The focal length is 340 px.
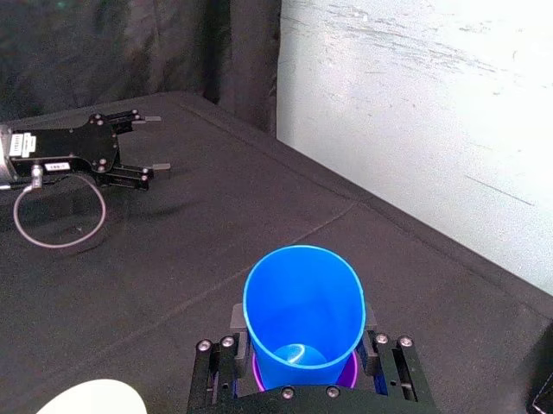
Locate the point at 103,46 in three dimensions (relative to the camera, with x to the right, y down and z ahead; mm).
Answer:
(-357, -337, 682)

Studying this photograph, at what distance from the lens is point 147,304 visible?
332 millimetres

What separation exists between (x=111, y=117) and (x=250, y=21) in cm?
52.8

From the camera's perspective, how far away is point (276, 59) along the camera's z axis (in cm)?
81.8

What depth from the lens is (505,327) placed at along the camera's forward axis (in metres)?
0.326

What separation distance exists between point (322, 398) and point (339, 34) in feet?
2.647

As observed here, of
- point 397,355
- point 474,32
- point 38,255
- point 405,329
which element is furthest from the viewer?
point 474,32

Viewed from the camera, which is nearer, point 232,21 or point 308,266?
point 308,266

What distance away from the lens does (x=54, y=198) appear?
460mm

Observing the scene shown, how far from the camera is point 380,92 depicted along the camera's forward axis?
73.2cm

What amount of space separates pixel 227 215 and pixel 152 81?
0.497m

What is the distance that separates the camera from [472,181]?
63.9cm

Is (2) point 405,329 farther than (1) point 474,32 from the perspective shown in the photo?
No

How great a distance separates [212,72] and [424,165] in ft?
1.804

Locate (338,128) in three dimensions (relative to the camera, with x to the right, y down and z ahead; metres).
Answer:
(0.149, -0.214, 0.868)

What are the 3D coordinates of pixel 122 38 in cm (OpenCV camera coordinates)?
(-32.3, -35.8, 69.1)

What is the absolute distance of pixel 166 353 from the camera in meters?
0.294

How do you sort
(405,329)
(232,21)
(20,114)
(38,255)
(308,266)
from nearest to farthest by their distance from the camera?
(308,266), (405,329), (38,255), (20,114), (232,21)

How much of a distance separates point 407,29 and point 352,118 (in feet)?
0.746

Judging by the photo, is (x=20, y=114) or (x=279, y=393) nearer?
(x=279, y=393)

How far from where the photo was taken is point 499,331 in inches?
12.68

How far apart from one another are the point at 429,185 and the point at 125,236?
1.956ft

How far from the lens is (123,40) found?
694 mm
